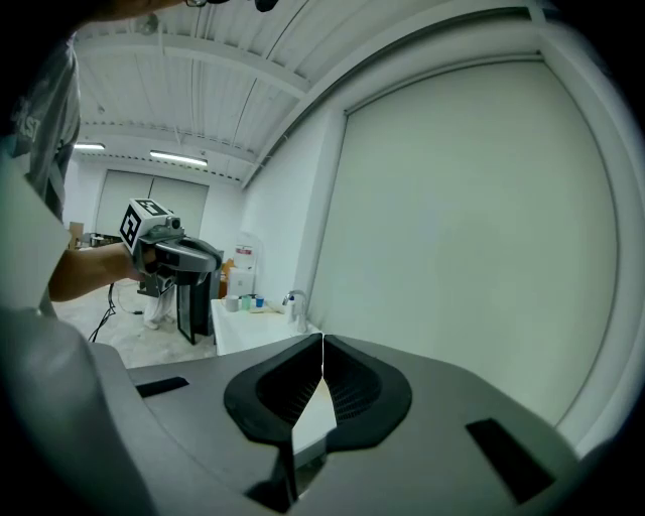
depth from camera for the spot at pixel (213, 331)
Use cm. -> 151.4 centimetres
Of the two, the spot at pixel (432, 309) and the counter at (237, 326), which is closest to the camera? -> The spot at pixel (432, 309)
Tell me the distance between the camera and the bottles at (246, 301). Use cm. -> 93.2 centimetres
Estimate how far from the lens the spot at pixel (320, 258) is. Use cm. -> 108.7 centimetres
Does the camera see the spot at pixel (456, 314) from a shorter distance than the spot at pixel (387, 338)? -> Yep
